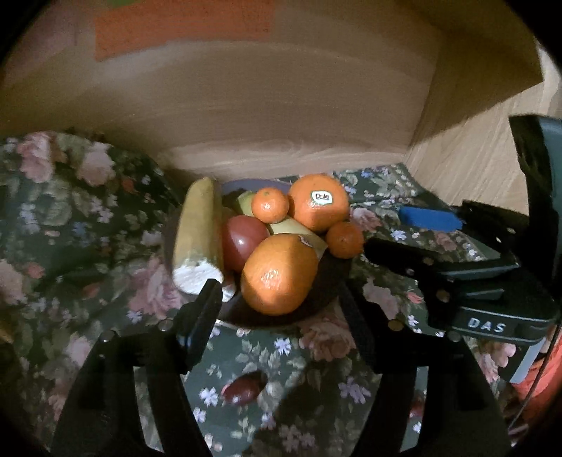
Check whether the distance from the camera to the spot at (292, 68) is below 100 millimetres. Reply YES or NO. NO
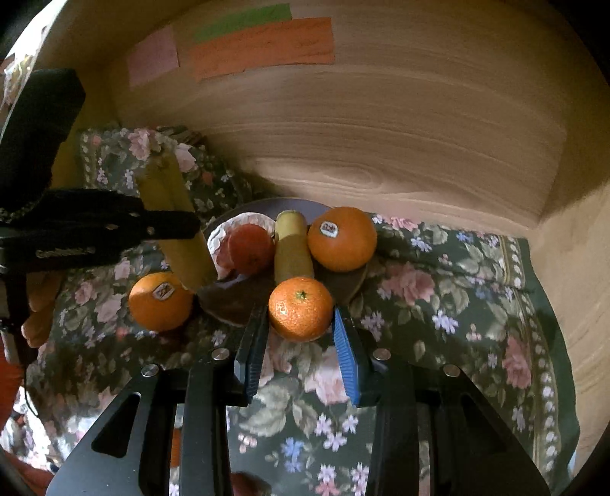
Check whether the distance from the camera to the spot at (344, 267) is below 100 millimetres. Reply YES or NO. NO
